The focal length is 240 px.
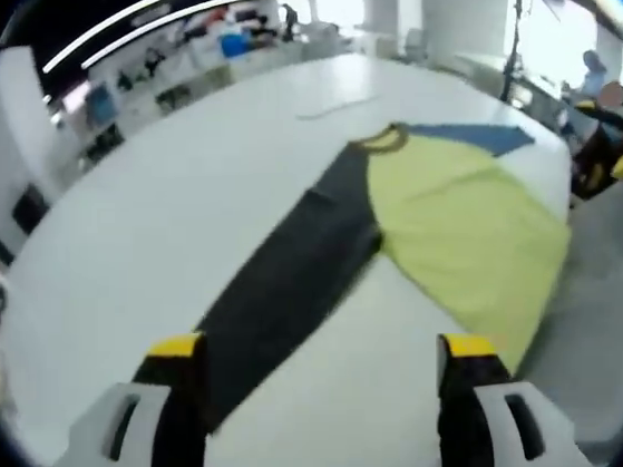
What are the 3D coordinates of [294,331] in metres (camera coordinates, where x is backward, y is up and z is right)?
(-0.218, -0.096, -0.017)

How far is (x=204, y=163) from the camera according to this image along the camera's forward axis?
441 mm

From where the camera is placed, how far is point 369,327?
21.5 centimetres

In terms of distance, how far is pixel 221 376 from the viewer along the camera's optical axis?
19.2 cm

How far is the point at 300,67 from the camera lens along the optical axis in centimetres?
90.2

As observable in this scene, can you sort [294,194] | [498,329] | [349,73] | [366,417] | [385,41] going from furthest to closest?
[385,41]
[349,73]
[294,194]
[498,329]
[366,417]

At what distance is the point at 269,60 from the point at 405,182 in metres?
2.35

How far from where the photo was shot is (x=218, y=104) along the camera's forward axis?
0.69m

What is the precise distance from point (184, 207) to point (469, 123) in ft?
2.20

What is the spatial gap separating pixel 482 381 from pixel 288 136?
49.0 cm

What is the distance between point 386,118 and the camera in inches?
18.87

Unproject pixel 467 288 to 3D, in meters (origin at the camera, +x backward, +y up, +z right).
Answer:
(-0.218, -0.060, 0.173)

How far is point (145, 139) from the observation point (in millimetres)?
633

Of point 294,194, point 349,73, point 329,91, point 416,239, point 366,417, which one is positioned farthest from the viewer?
point 349,73

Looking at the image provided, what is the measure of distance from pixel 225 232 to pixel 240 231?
2.2 cm

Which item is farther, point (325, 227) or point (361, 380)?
point (325, 227)

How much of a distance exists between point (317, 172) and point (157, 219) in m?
0.29

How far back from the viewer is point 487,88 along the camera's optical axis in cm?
145.5

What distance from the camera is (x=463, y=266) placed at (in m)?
0.23

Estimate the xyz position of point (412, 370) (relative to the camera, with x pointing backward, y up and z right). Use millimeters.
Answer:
(-180, -128, 94)

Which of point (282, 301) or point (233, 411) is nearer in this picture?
point (233, 411)

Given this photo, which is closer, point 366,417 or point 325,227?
point 366,417

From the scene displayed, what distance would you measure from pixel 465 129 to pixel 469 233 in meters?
0.34
